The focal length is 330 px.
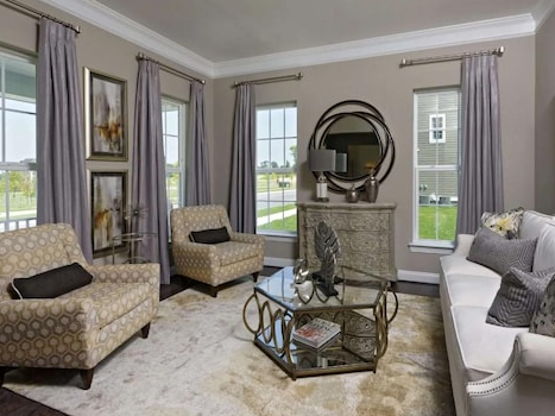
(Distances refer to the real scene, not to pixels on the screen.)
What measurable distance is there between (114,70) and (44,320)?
264 centimetres

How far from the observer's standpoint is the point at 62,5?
10.3 feet

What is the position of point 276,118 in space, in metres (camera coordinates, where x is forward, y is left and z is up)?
(4.67, -0.01, 1.26)

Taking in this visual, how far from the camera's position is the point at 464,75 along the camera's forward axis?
3369mm

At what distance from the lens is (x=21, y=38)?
2.88 meters

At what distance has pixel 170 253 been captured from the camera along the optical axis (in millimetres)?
4403

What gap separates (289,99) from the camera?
4426 mm

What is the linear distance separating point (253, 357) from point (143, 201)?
230 centimetres

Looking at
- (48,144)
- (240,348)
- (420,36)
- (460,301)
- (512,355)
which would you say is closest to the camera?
(512,355)

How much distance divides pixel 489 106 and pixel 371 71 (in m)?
1.38

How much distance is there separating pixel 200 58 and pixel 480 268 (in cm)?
422

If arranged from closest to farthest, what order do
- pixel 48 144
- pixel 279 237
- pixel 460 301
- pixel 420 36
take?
1. pixel 460 301
2. pixel 48 144
3. pixel 420 36
4. pixel 279 237

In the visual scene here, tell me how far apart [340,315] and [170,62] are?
3.65 metres

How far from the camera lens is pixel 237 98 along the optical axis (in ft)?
15.6

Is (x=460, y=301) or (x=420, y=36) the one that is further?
(x=420, y=36)

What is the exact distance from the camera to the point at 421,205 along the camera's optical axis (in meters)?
3.85

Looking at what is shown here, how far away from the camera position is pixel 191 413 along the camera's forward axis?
1807 millimetres

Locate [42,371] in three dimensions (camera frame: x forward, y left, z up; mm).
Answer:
(2302, 1474, -1036)

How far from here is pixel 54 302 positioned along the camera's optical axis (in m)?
2.02

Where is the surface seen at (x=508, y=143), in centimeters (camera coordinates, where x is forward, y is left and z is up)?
(330, -245, 69)

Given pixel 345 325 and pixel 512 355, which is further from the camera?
pixel 345 325

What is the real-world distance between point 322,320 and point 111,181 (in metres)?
2.60

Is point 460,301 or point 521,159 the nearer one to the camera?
point 460,301
